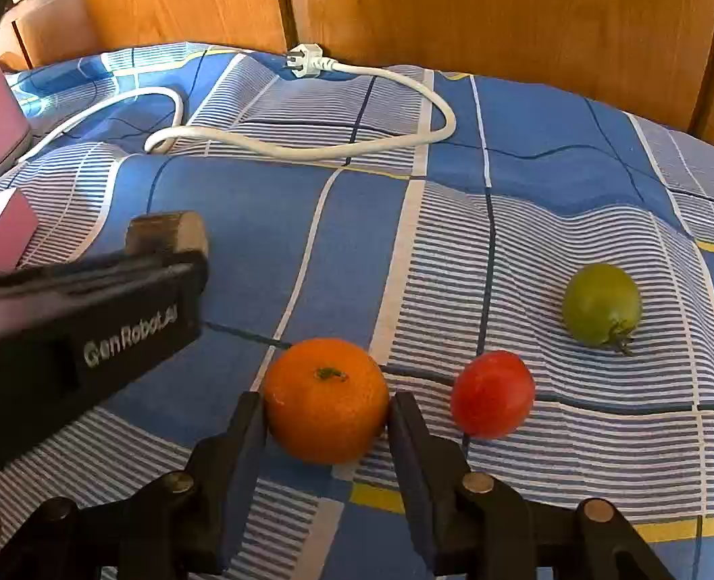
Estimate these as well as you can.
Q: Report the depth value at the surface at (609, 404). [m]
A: 0.127
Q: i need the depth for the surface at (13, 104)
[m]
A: 0.266
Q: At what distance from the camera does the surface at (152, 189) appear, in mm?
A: 197
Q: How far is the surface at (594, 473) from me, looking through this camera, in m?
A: 0.112
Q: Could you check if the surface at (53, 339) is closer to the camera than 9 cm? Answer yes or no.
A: yes
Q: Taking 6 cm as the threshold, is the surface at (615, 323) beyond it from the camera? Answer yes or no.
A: yes
